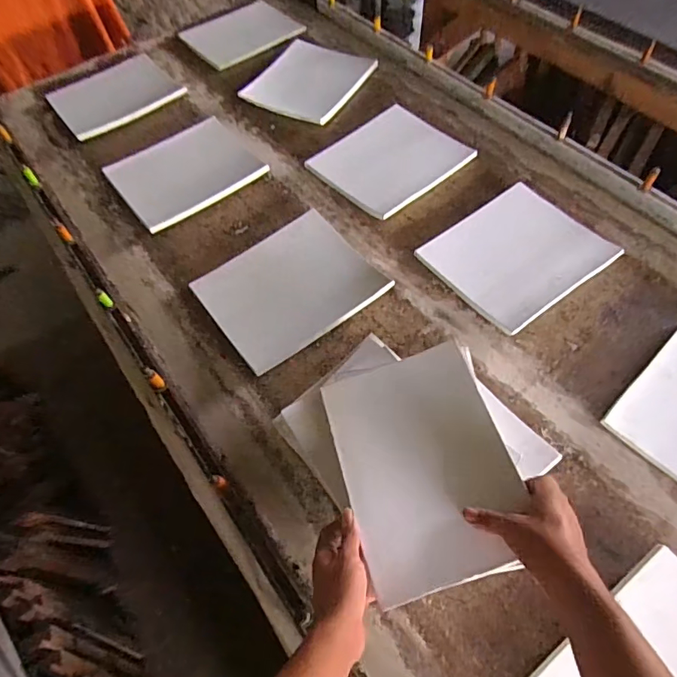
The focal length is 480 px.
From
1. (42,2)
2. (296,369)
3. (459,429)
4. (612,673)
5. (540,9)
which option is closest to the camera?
(612,673)

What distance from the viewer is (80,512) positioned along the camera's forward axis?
4.473 ft

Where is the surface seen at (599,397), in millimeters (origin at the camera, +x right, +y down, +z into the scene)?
(379, 86, 696)

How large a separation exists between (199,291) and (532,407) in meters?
0.557

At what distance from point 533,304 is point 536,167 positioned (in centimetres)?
32.6

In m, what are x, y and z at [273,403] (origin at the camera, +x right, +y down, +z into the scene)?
(-0.099, 0.099, 0.723)

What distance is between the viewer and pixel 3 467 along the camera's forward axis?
1.260m

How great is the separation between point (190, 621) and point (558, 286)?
52.78 inches

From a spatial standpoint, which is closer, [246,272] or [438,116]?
[246,272]

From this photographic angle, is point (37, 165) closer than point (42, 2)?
Yes

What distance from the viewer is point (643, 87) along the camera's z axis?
44.11 inches

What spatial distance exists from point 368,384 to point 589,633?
0.333 metres

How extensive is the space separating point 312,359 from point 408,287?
0.206 metres

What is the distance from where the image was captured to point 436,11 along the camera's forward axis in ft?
4.802

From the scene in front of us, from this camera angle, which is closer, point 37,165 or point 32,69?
point 37,165

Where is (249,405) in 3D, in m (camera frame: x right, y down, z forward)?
(-0.134, 0.101, 0.720)

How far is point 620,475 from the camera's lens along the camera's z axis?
2.106 ft

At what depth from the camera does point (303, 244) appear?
0.827 meters

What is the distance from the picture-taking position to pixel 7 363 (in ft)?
5.299

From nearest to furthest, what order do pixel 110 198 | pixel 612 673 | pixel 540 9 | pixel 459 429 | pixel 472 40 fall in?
pixel 612 673 < pixel 459 429 < pixel 110 198 < pixel 540 9 < pixel 472 40

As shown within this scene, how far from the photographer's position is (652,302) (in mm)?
771

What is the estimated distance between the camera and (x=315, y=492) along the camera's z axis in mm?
654

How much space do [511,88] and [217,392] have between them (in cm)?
161.3
